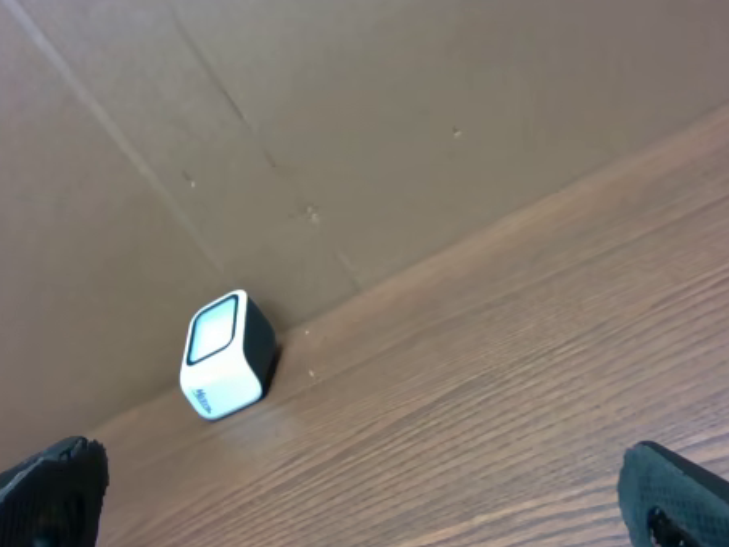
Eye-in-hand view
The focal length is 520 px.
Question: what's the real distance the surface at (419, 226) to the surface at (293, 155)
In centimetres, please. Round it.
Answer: 17

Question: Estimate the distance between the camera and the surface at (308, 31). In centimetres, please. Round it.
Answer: 54

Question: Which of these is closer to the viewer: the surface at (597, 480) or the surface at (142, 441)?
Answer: surface at (597, 480)

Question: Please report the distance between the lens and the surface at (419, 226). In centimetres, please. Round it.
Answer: 62

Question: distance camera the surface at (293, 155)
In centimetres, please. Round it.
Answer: 60

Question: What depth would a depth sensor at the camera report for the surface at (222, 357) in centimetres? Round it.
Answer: 56

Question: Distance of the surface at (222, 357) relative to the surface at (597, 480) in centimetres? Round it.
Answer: 40

